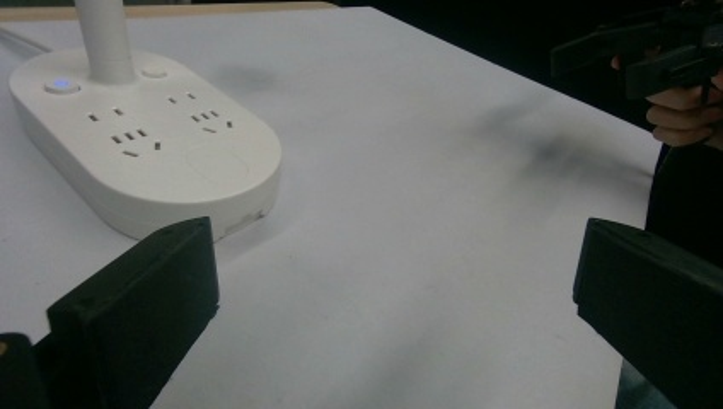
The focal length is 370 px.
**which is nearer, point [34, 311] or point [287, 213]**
point [34, 311]

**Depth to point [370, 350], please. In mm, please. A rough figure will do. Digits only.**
169

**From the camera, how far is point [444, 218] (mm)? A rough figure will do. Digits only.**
256

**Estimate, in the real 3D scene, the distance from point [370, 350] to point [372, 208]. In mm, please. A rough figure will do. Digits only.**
99

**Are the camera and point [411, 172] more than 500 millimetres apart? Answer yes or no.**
No.

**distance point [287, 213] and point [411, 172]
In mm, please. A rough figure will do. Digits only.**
111

